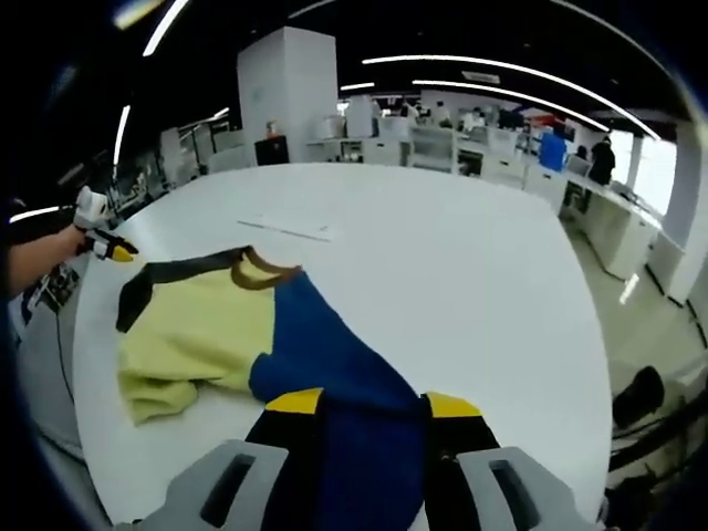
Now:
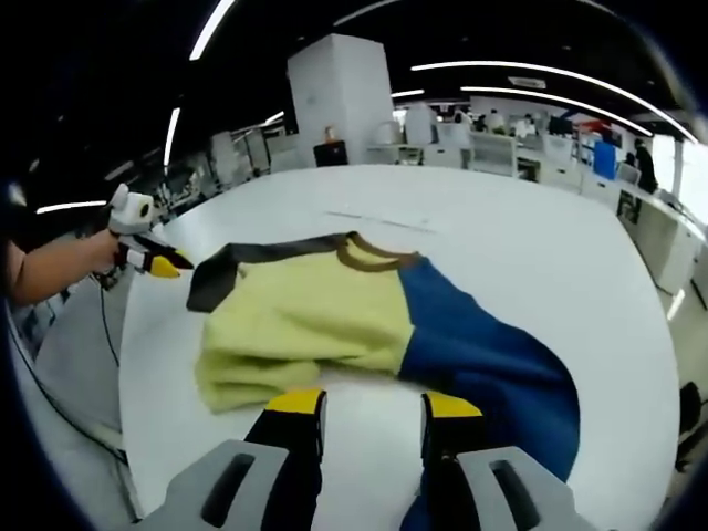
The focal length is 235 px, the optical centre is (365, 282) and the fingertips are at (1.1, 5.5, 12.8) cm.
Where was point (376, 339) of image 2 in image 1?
[233, 362]
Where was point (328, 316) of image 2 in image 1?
[201, 340]
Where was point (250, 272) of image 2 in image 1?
[157, 294]
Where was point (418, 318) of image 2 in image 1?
[279, 339]
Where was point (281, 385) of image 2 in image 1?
[171, 401]
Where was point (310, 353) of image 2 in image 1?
[187, 374]
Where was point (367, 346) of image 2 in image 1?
[227, 369]
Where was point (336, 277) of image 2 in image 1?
[224, 296]
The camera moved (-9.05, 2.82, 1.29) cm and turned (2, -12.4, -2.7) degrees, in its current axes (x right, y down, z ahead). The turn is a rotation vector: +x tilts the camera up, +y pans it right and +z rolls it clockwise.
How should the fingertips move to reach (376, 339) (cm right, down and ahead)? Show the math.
Match in image 1: (233, 362)
Lens distortion: too large to triangulate
Depth ≈ 18.1 cm
Right of the camera = (x − centre x) × depth / focal length = (376 − 365) × 18.1 / 235 = 0.8 cm
Down from the camera = (y − centre y) × depth / focal length = (339 − 282) × 18.1 / 235 = 4.4 cm
Offset = (right, down, depth) − fingertips = (0.8, 4.4, 18.1) − (1.1, 5.5, 12.8) = (-0.3, -1.1, 5.3) cm
Would closing now pinch that exact spot? no
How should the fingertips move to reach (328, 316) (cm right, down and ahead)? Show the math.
Match in image 1: (201, 340)
Lens distortion: too large to triangulate
Depth ≈ 19.5 cm
Right of the camera ≈ -3.2 cm
Down from the camera ≈ 2.9 cm
Offset = (right, down, depth) − fingertips = (-3.2, 2.9, 19.5) − (1.1, 5.5, 12.8) = (-4.3, -2.6, 6.7) cm
Would closing now pinch that exact spot? no
